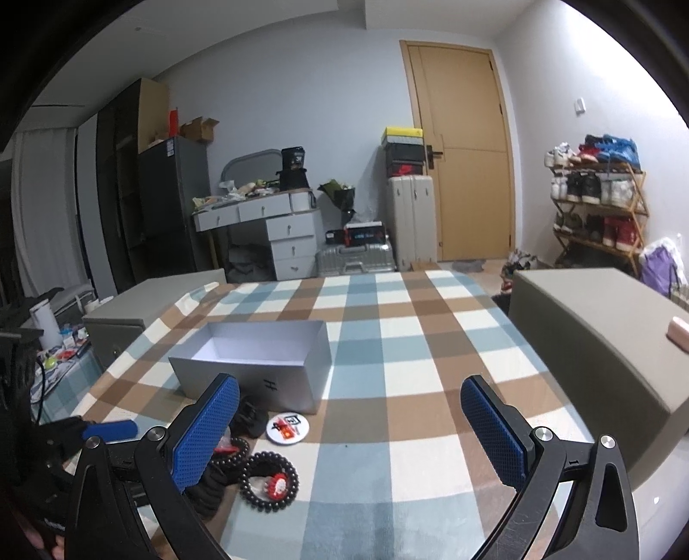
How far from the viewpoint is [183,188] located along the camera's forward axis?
1.657m

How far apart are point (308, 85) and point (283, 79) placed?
25.3 cm

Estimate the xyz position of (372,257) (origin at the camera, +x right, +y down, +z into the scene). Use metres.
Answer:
(0.125, -0.243, 1.549)

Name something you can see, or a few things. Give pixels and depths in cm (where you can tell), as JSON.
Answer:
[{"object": "box", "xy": [258, 366], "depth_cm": 23.9}, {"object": "badge", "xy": [286, 428], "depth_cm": 23.1}, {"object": "bead bracelet", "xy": [269, 480]}]

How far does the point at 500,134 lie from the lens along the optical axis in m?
1.755

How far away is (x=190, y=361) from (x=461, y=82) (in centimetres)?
266.2

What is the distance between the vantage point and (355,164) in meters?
1.979

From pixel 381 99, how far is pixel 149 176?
2045 mm

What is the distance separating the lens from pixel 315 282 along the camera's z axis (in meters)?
0.664

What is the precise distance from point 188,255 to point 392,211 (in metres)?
1.609

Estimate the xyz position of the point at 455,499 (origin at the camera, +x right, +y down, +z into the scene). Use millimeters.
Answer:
(78, 151, 147)

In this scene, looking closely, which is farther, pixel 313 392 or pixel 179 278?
pixel 179 278

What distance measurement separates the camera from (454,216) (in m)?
2.103

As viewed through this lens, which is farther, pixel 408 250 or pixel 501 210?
pixel 501 210

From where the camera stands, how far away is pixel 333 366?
33.4 cm

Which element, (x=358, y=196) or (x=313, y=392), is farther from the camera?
(x=358, y=196)

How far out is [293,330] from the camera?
1.076 ft

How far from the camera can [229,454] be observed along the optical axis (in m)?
0.199
